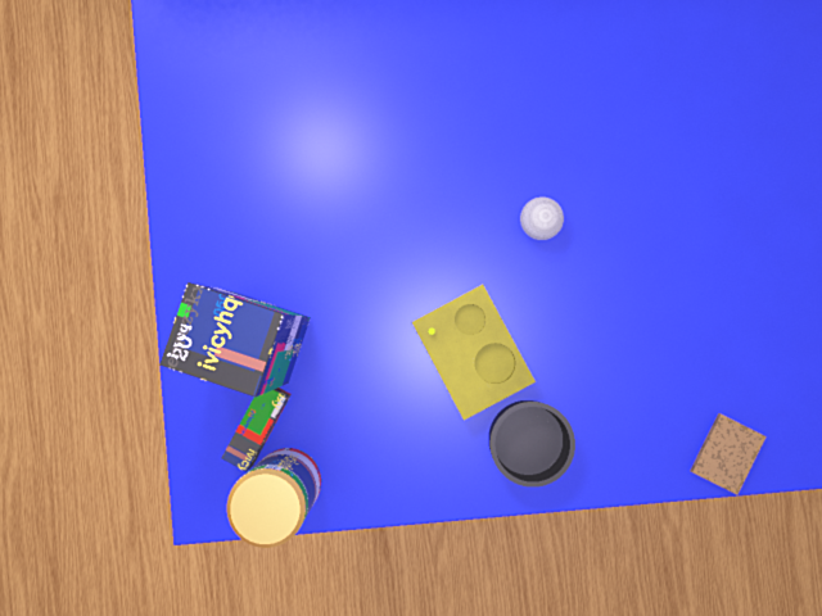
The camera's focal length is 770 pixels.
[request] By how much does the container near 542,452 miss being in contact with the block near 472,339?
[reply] Around 0.4 in.
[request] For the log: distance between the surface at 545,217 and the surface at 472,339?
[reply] Around 5.3 in.
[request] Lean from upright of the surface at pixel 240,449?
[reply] Around 90 degrees.
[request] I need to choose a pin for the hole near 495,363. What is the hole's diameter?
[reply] Around 1.5 in.
